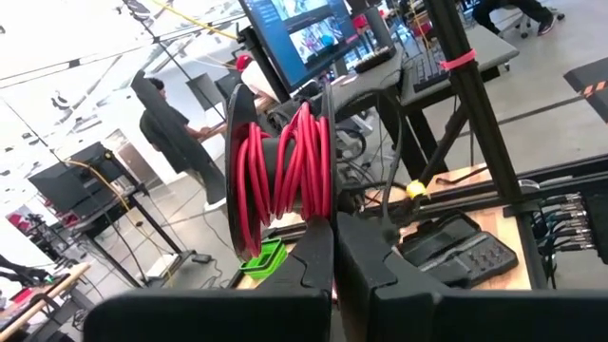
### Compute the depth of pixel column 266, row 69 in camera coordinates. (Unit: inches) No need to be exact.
I'd say 47 in.

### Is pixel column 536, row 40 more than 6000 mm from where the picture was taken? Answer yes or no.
no

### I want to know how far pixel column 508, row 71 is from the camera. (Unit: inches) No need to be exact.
125 in.

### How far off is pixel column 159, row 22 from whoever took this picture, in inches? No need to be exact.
About 170 in.

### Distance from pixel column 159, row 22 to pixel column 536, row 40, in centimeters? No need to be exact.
About 484 cm.

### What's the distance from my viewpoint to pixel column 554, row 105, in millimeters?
It's about 2245 mm away.

